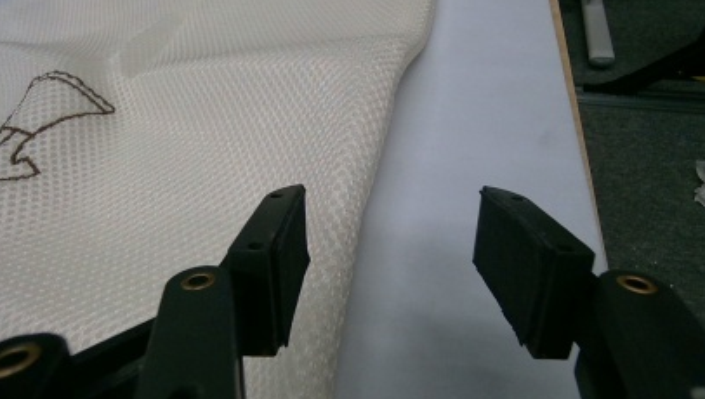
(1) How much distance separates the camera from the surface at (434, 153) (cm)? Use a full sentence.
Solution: In camera coordinates, the surface at (434, 153) has a depth of 17.3 cm.
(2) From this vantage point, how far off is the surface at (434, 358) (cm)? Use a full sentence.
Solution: The estimated depth of the surface at (434, 358) from the camera is 12.2 cm.
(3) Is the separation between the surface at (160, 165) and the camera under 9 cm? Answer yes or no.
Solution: no
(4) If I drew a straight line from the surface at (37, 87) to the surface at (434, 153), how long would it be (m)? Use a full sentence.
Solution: The surface at (37, 87) and the surface at (434, 153) sit about 0.237 m from each other.
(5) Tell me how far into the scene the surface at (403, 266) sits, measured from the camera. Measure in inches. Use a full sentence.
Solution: The surface at (403, 266) lies at roughly 5.6 in from the camera.
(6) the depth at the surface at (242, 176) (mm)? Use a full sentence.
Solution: The depth of the surface at (242, 176) is 180 mm.
